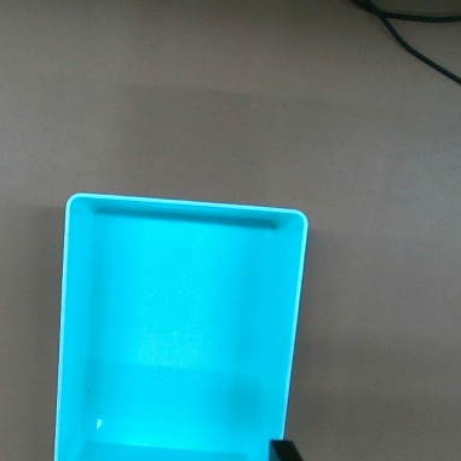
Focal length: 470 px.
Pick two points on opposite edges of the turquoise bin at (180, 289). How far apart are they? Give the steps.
True size ≈ 24.5 cm
Edge pixels: (61, 341), (292, 359)
Size in the image = √((292 - 61)² + (359 - 341)²) = 232 px
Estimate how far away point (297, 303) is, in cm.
47.5
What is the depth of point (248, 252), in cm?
57.2
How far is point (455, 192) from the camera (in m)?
0.557
